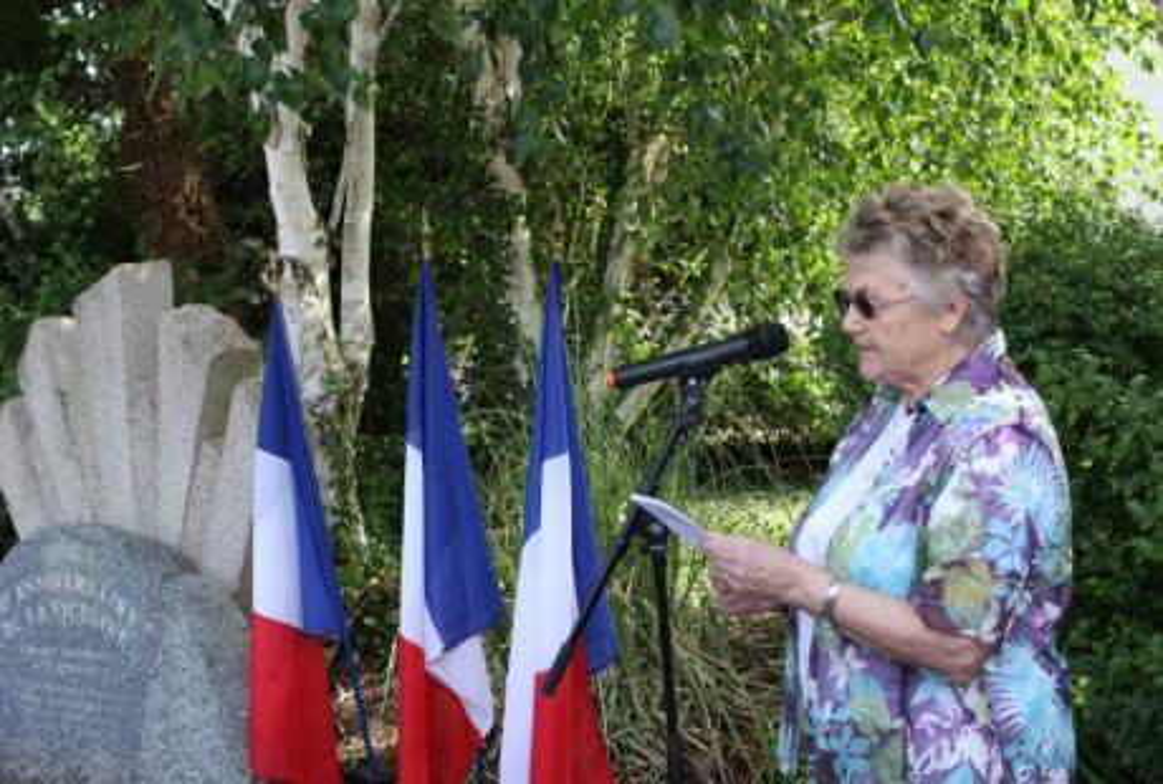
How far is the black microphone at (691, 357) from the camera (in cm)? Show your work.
Opposite edges: (611, 386), (788, 333)
True span parallel to the image plane ≈ 33.2 cm
Span in the image = sqrt((788 - 611)^2 + (386 - 333)^2) = 185 px
Focal length ≈ 1540 px
Distance = focal length * true span / span in the image = 1540 * 33.2 / 185 = 276.4 cm
